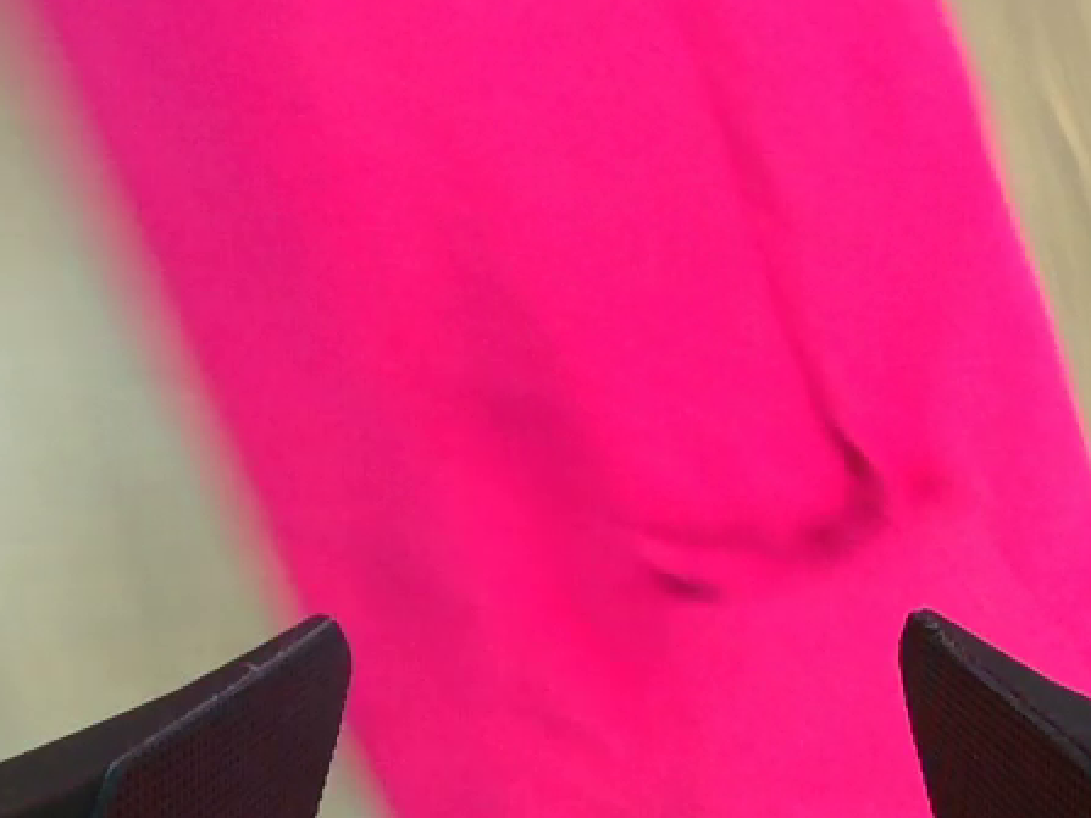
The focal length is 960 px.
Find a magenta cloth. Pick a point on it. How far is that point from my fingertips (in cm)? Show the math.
Where the fingertips would meet: at (616, 637), depth ≈ 14.9 cm
Magenta cloth: at (586, 250), depth ≈ 27.3 cm
Ahead = object depth - fingertip depth = 27.3 - 14.9 = 12.4 cm
Right of the fingertips ≈ -1.4 cm
Down from the fingertips ≈ -9.4 cm
Distance = √(ahead² + right² + down²) = √(12.4² + (-1.4)² + (-9.4)²) = 15.6 cm
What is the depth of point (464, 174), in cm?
26.5
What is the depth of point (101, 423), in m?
0.238
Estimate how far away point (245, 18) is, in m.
0.250
